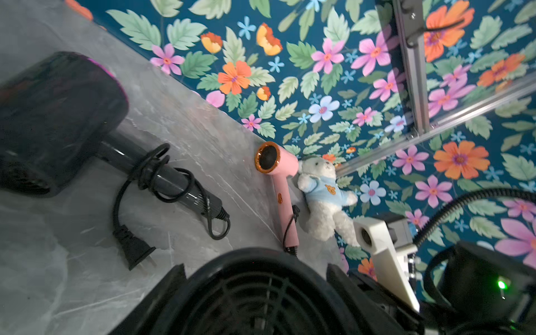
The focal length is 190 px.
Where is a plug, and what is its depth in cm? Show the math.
Location: (136, 249)
Endpoints: (117, 229), (143, 259)
Apparent span = sqrt((143 - 117)^2 + (259 - 229)^2) = 40 px
Actual span ≈ 4.1 cm
Distance = focal length * actual span / apparent span = 190 * 4.1 / 40 = 19.5 cm
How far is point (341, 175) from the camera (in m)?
0.805
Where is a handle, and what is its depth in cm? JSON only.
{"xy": [280, 180], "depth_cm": 45.8}
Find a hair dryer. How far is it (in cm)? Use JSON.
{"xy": [276, 162], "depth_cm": 44.0}
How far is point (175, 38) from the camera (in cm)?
33.8
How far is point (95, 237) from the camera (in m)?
0.188
